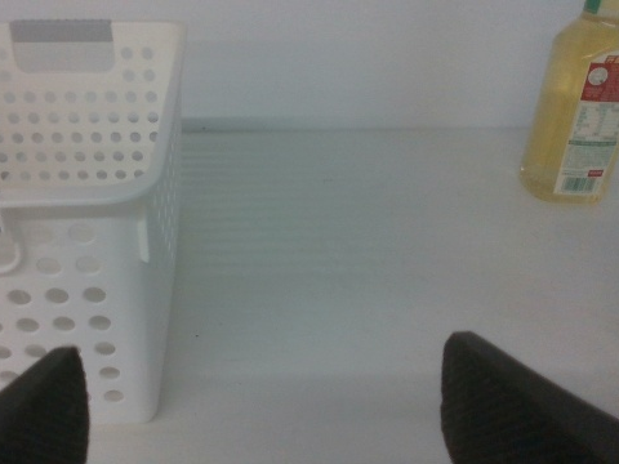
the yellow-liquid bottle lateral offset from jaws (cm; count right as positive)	25.5
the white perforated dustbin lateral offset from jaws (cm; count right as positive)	-9.0
